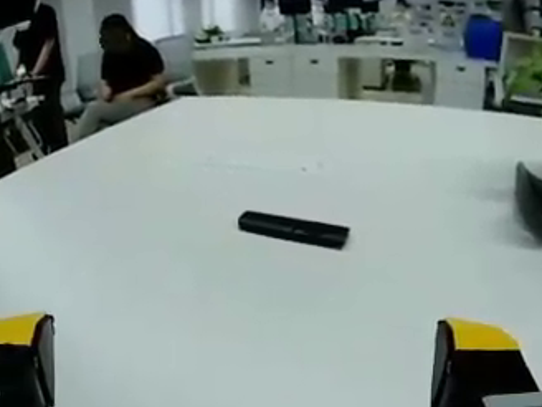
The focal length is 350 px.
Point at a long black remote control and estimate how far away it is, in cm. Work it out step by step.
Location: (306, 232)
Endpoints: (238, 220), (346, 239)
Span in the image = √((346 - 238)² + (239 - 220)²) = 110 px
Actual span ≈ 14.7 cm
Depth = focal length × actual span / span in the image = 350 × 14.7 / 110 = 46.8 cm
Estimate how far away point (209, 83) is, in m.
3.579
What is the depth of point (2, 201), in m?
0.607
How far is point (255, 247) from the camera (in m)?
0.430
